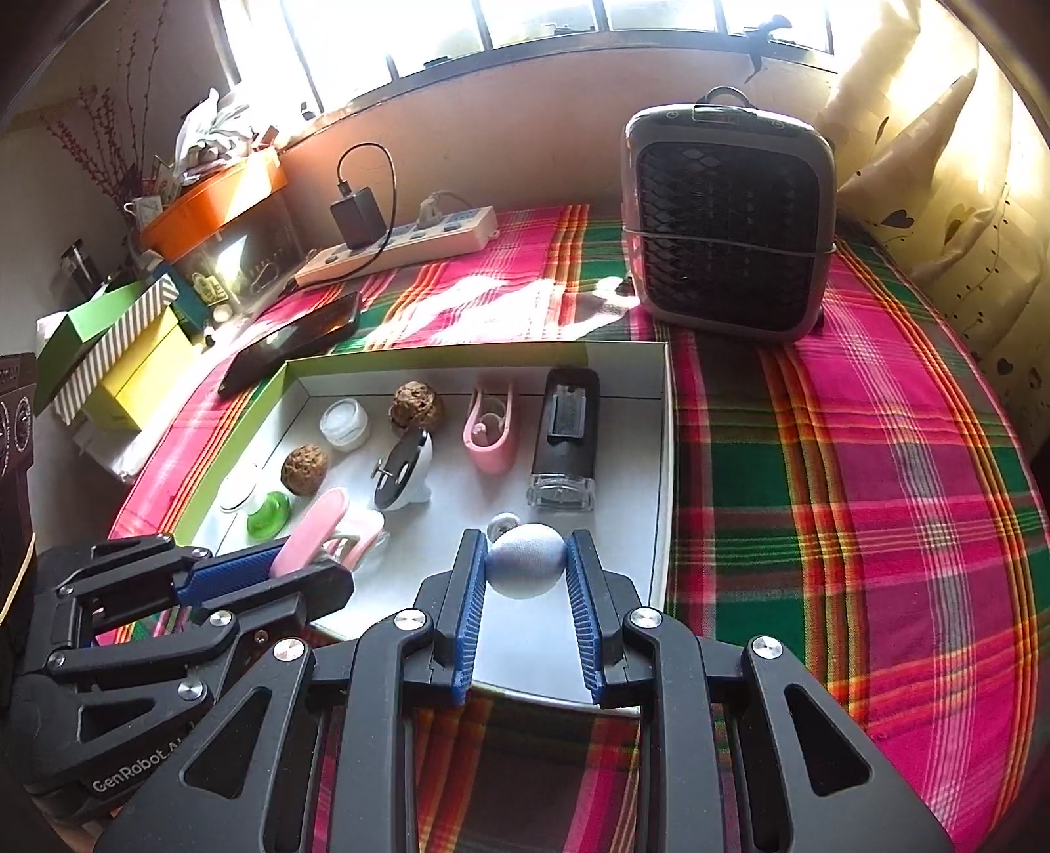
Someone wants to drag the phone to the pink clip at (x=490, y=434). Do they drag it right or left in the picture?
Right

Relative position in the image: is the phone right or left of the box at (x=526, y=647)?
Left

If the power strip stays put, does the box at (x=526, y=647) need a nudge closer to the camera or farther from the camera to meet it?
Farther

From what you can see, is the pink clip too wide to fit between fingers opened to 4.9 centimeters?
No

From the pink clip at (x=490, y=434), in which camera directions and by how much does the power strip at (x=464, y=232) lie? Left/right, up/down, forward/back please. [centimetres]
Left 4.1 centimeters, up 19.9 centimeters, forward 16.8 centimeters

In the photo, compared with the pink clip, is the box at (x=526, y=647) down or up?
Down

